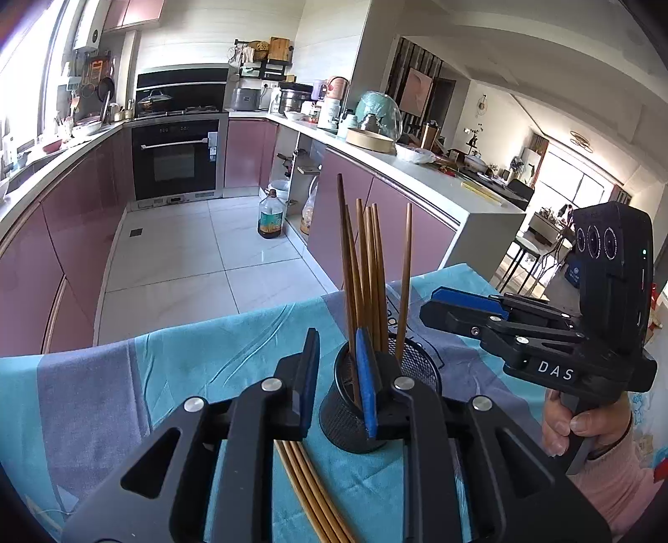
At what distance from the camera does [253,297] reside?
1.288 m

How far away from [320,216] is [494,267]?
91.6cm

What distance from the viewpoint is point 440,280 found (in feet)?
1.529

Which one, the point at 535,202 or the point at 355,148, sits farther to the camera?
the point at 535,202

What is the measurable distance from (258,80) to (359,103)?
1304 millimetres

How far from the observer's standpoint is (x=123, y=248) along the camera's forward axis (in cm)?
129.2

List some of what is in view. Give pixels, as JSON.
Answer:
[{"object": "black mesh holder", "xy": [355, 422]}, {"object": "blue tablecloth", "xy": [125, 376]}]

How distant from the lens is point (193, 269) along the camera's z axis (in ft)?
4.360

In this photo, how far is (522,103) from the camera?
3.208m

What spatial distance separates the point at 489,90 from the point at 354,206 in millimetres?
4477

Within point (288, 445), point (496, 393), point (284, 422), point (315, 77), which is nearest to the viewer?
point (284, 422)

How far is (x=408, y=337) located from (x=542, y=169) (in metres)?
6.239

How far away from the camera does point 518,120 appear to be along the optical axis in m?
3.806

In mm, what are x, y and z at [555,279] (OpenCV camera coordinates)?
(3044, 141, 2615)

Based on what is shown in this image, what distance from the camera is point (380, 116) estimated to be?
133.2 centimetres

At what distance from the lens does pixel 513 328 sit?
110 millimetres

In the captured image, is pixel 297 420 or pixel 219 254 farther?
pixel 219 254

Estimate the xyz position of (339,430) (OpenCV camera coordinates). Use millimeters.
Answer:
(3, 139, 192)
